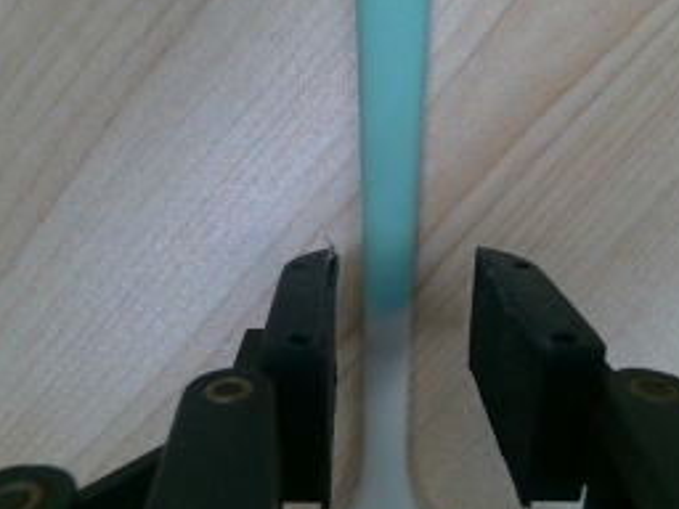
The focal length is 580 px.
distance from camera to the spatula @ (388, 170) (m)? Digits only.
0.116
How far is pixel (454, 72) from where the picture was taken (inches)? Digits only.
4.6
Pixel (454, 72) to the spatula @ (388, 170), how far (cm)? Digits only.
2.4
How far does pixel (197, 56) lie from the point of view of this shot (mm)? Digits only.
121
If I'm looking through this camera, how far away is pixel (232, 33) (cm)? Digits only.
12.0
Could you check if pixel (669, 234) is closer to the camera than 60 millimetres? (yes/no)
no
